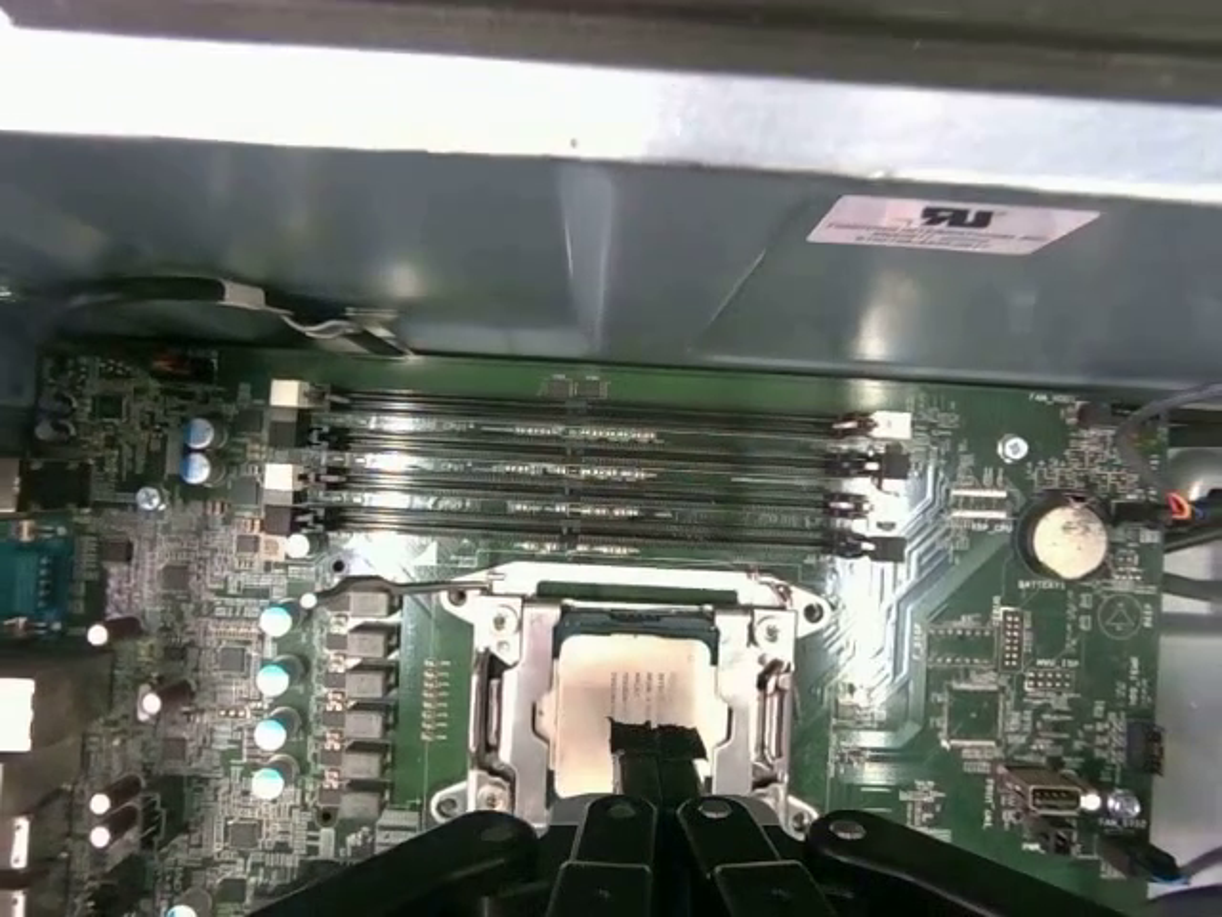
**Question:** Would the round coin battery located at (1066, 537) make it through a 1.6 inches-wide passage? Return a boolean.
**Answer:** True

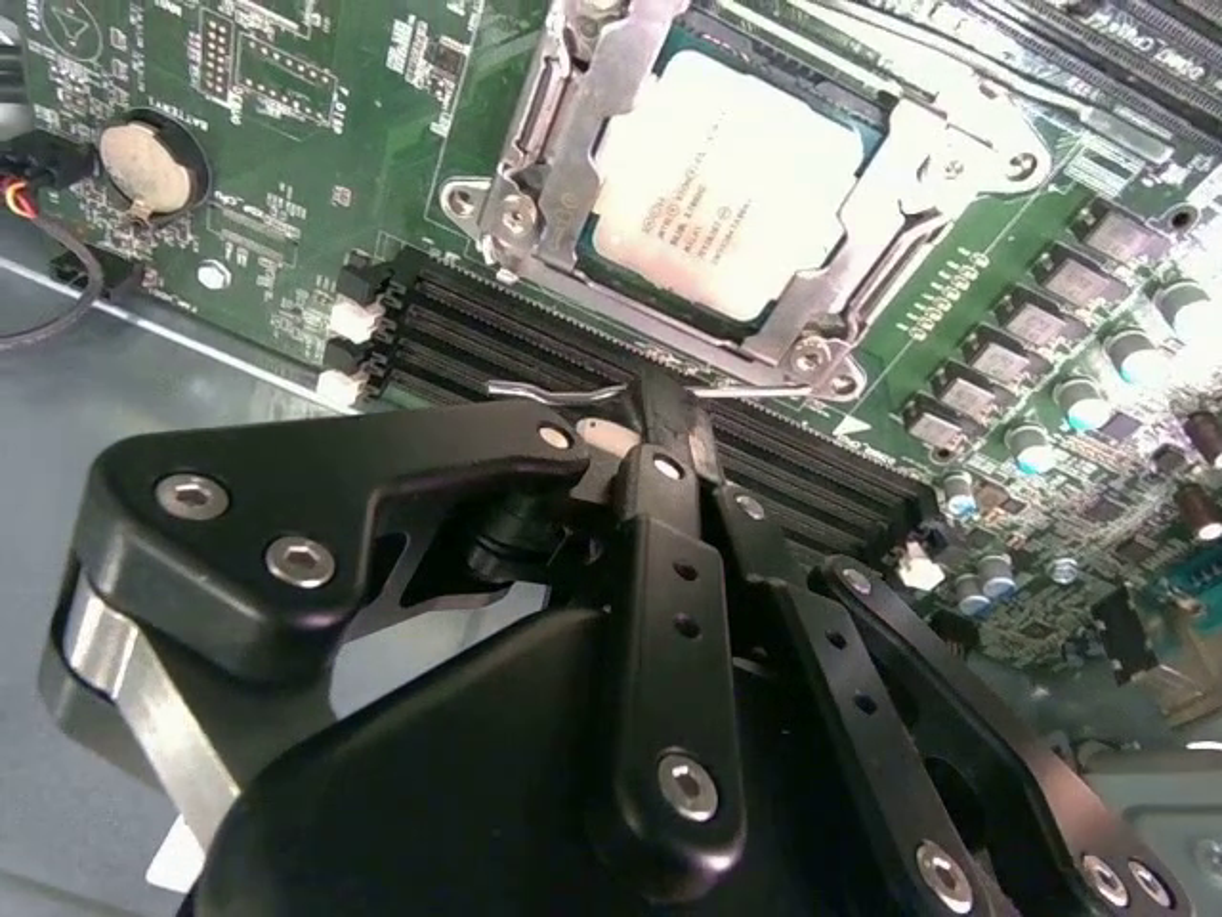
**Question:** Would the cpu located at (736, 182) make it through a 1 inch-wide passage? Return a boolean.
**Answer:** False

